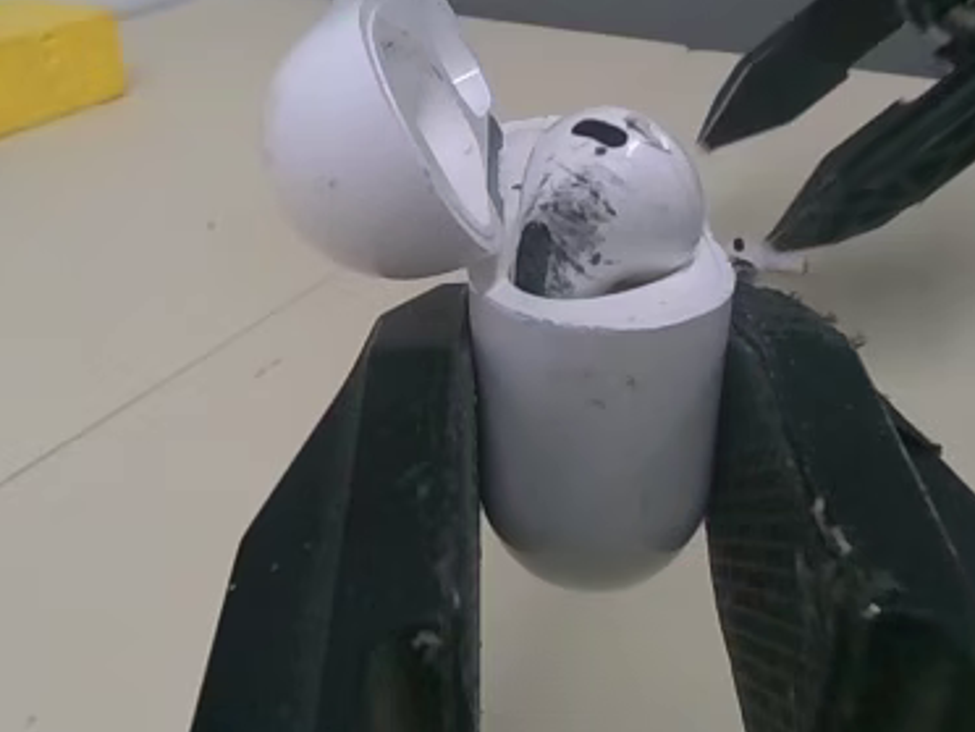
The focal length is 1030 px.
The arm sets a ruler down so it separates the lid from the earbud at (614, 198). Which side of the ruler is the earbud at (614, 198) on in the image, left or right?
Right.

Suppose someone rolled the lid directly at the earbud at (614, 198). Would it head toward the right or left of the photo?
Right.

